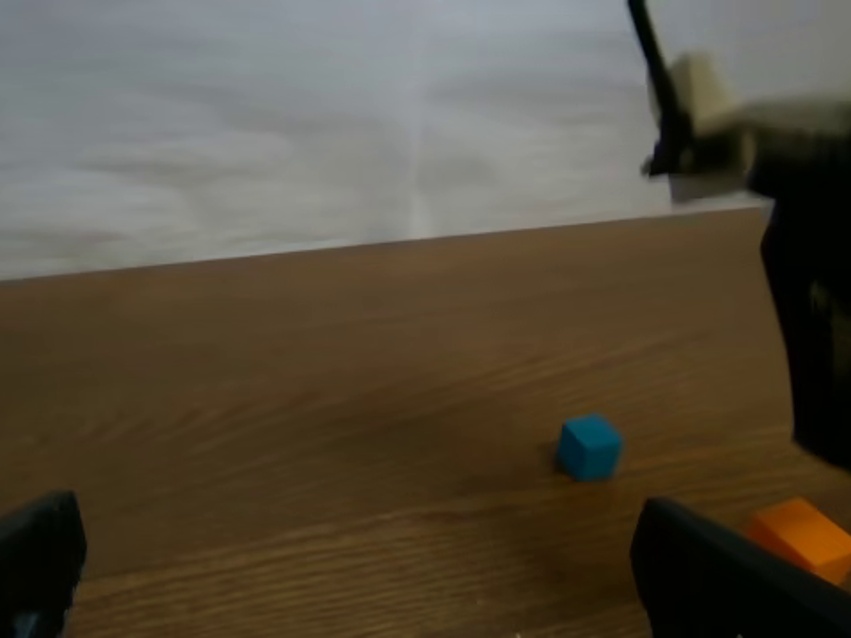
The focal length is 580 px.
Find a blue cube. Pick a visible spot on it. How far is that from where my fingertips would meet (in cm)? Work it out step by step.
Where the fingertips would meet: pixel (353, 532), depth ≈ 9.7 cm
Blue cube: pixel (589, 449), depth ≈ 34.0 cm
Ahead = object depth - fingertip depth = 34.0 - 9.7 = 24.3 cm
Right of the fingertips ≈ 14.0 cm
Down from the fingertips ≈ 4.1 cm
Total distance = √(ahead² + right² + down²) = √(24.3² + 14.0² + 4.1²) = 28.3 cm
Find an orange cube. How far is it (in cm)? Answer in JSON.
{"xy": [805, 536], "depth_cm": 23.2}
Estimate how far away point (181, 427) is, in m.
0.39
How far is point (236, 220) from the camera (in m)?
0.62
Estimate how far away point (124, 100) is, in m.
0.54
